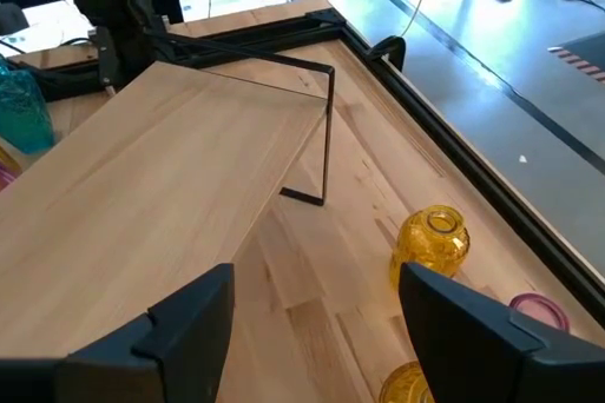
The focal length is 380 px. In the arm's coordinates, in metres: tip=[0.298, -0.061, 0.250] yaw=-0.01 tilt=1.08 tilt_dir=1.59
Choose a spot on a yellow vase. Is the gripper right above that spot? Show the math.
Yellow vase: at (433, 237)
Going straight down, the gripper lands at: (316, 395)
Error right in the image ~ 0.107 m
Error up in the image ~ 0.139 m
Image right, in the arm's axes = (cos(yaw), sin(yaw)) = (cos(-0.01), sin(-0.01)) = (1.000, -0.010)
Image up, in the arm's axes = (-sin(yaw), cos(yaw)) = (0.010, 1.000)
Move = error right * image right + error up * image up = 0.107 * (1.000, -0.010) + 0.139 * (0.010, 1.000) = (0.108, 0.138) m
Target = tip + move = (0.298, -0.061) + (0.108, 0.138) = (0.406, 0.077) m
Distance to move = sqrt(0.108**2 + 0.138**2) = 0.175 m
Lined up (within 0.02 m)? 0.175 >= 0.02, so no
